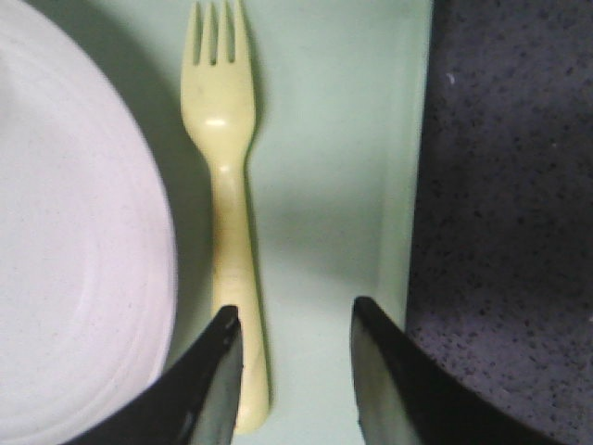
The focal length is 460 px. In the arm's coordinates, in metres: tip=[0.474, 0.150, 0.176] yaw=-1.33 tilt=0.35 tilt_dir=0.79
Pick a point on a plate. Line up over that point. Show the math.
Plate: at (87, 260)
Going straight down, the gripper lands at: (331, 288)
Error right in the image ≈ -0.093 m
Error up in the image ≈ 0.011 m
Image right, in the arm's axes = (cos(yaw), sin(yaw)) = (cos(-1.33), sin(-1.33)) = (0.238, -0.971)
Image up, in the arm's axes = (-sin(yaw), cos(yaw)) = (0.971, 0.238)
Move = error right * image right + error up * image up = -0.093 * (0.238, -0.971) + 0.011 * (0.971, 0.238) = (-0.011, 0.093) m
Target = tip + move = (0.474, 0.150) + (-0.011, 0.093) = (0.463, 0.243) m
Length of the move = sqrt((-0.011)^2 + 0.093^2) = 0.094 m
Already lined up (within 0.02 m)? 0.094 >= 0.02, so no
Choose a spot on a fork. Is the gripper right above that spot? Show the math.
Fork: at (217, 81)
Going straight down, the gripper lands at: (331, 288)
Error right in the image ≈ -0.038 m
Error up in the image ≈ 0.076 m
Image right, in the arm's axes = (cos(yaw), sin(yaw)) = (cos(-1.33), sin(-1.33)) = (0.238, -0.971)
Image up, in the arm's axes = (-sin(yaw), cos(yaw)) = (0.971, 0.238)
Move = error right * image right + error up * image up = -0.038 * (0.238, -0.971) + 0.076 * (0.971, 0.238) = (0.065, 0.055) m
Target = tip + move = (0.474, 0.150) + (0.065, 0.055) = (0.539, 0.205) m
Length of the move = sqrt(0.065^2 + 0.055^2) = 0.085 m
Lined up (within 0.02 m)? 0.085 >= 0.02, so no
